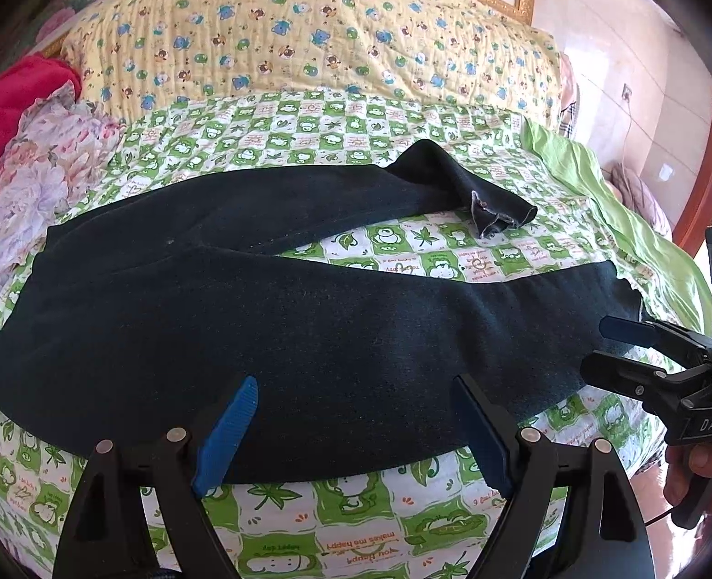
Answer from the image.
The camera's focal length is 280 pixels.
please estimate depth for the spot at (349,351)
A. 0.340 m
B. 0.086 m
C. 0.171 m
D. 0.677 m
C.
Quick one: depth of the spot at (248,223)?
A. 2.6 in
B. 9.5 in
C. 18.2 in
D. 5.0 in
B.
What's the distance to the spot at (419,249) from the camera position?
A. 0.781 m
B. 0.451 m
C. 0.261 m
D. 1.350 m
C.
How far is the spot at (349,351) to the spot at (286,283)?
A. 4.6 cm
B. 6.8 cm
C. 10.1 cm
B.
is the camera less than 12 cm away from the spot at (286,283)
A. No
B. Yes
A.
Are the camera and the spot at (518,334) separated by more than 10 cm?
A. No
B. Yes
B.
